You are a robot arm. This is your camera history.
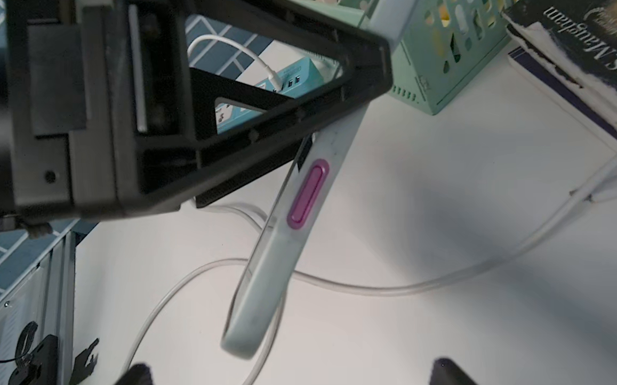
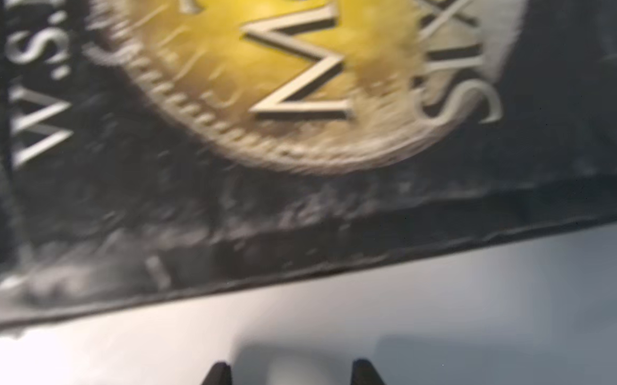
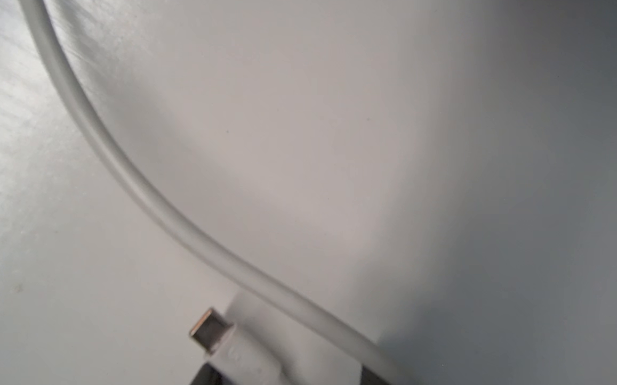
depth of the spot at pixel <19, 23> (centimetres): 8.5
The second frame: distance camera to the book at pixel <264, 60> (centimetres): 9.1
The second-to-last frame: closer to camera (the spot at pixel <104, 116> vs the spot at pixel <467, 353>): spot at pixel <104, 116>
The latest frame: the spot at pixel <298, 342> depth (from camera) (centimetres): 10.8
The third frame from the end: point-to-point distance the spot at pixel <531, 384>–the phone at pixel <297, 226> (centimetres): 14.4
